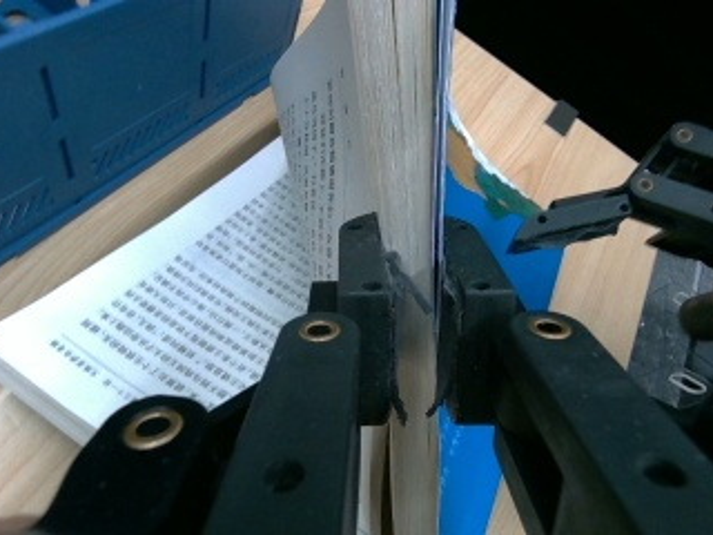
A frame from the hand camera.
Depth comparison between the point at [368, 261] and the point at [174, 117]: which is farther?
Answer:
the point at [174, 117]
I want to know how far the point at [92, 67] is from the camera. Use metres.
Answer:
0.187 m
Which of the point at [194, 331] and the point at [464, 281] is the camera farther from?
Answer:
the point at [194, 331]
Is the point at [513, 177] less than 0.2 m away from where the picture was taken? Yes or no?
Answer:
no
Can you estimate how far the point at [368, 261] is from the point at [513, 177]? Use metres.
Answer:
0.290 m
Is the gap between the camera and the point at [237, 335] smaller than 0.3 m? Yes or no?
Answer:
yes
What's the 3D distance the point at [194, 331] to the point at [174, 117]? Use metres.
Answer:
0.119 m
